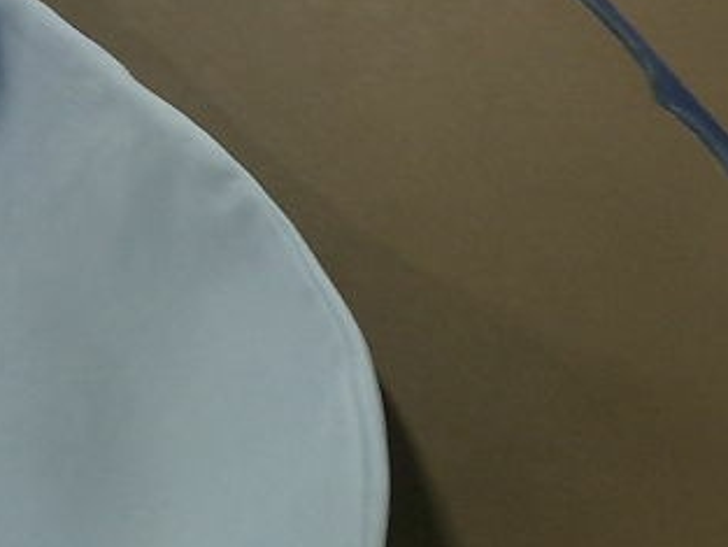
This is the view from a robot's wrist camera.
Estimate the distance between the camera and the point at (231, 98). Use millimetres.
386
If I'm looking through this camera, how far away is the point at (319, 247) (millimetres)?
360
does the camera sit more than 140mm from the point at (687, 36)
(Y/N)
Y.
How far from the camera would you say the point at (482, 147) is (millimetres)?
361
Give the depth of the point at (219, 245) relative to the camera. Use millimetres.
320
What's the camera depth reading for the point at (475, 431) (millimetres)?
334
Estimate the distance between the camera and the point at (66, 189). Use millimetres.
343
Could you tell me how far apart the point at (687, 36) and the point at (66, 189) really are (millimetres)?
203
